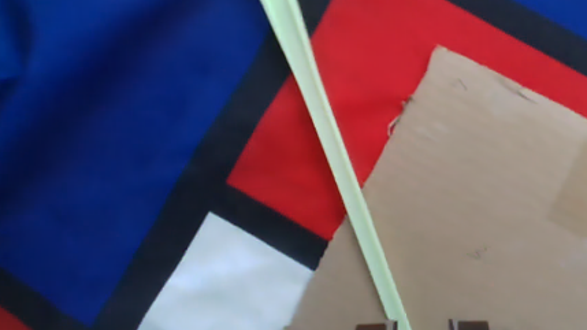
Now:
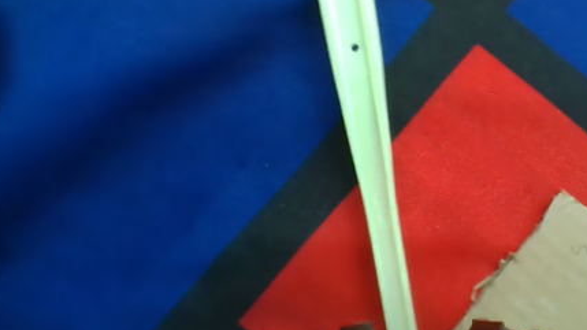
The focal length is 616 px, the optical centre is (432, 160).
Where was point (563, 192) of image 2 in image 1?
[439, 47]
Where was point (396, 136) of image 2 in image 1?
[312, 32]
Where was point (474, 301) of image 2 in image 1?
[389, 136]
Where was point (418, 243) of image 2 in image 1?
[341, 102]
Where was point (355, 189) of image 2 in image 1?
[289, 75]
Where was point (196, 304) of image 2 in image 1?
[193, 175]
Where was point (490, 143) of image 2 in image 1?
[380, 22]
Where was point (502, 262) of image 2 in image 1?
[403, 103]
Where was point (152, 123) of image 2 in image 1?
[137, 54]
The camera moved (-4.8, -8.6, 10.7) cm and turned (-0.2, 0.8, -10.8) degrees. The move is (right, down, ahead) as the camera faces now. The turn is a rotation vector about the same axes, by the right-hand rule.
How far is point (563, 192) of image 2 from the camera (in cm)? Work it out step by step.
In image 1: (439, 47)
Lens distortion: small
With the camera's turn undone = (439, 47) rotated by (0.2, -0.8, 10.8) degrees = (452, 47)
Parallax in y = 47 − 192 = -145 px
Pixels from centre = 47 − 160 = -113 px
Depth = (focal length × move down − pixels from centre × move ahead) ÷ parallax = (616 × (-8.6) − (-113) × 10.7) ÷ (-145) = (-5297.6 − (-1209.1)) ÷ (-145) = -4088.5 ÷ (-145) = 28.2 cm
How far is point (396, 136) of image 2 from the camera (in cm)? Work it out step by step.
In image 1: (312, 32)
Lens distortion: small
With the camera's turn undone = (312, 32) rotated by (0.2, -0.8, 10.8) degrees = (329, 8)
Parallax in y = 8 − 136 = -128 px
Pixels from centre = 8 − 160 = -152 px
Depth = (focal length × move down − pixels from centre × move ahead) ÷ parallax = (616 × (-8.6) − (-152) × 10.7) ÷ (-128) = (-5297.6 − (-1626.4)) ÷ (-128) = -3671.2 ÷ (-128) = 28.7 cm
